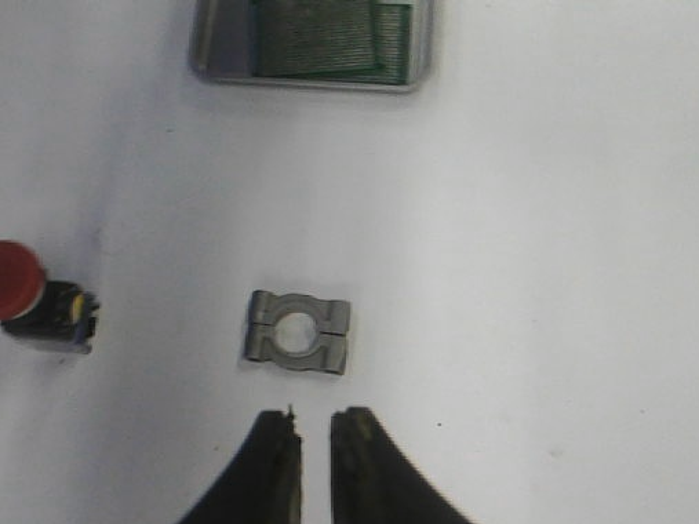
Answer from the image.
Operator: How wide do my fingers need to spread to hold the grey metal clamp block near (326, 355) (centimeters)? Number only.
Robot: 5.1
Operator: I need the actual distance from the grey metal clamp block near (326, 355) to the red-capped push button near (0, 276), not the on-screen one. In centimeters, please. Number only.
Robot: 15.5
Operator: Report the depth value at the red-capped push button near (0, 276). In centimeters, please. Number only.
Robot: 29.9
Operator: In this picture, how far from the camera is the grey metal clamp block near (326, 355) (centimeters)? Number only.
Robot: 34.2
